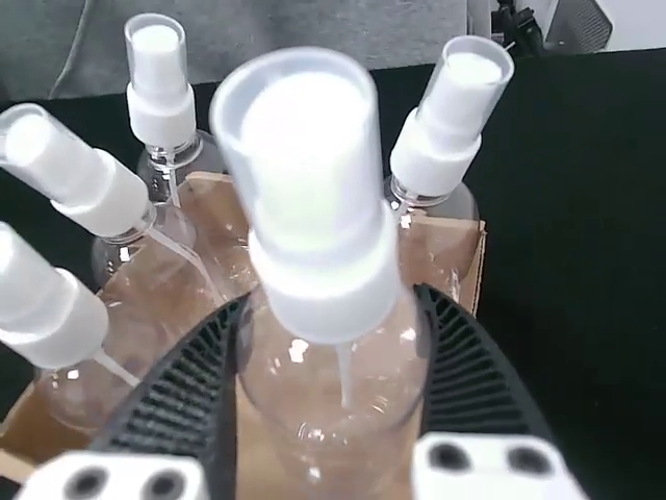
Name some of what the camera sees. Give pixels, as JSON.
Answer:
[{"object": "cardboard box", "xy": [470, 261]}]

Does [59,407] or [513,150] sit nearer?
[59,407]

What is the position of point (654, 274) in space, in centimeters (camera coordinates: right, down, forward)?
(15.9, 1.4, 23.0)

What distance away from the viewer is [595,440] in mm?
191

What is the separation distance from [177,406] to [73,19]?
32.9 centimetres

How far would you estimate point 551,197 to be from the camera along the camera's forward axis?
268 mm

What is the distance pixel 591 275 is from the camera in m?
0.23

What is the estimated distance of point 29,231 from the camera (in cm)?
31.5

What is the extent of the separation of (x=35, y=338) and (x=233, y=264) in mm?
144

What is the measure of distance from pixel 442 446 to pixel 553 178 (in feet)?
0.78

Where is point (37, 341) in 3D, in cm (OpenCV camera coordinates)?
(-7.2, 2.4, 11.9)

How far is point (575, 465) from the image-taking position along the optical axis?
186 millimetres

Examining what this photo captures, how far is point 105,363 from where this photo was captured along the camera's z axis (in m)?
0.14

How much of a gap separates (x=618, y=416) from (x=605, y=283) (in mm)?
65

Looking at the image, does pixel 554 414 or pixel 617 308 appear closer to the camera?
pixel 554 414

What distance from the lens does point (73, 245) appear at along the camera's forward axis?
302 mm

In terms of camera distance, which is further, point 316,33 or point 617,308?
point 316,33

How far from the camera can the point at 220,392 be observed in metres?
0.10
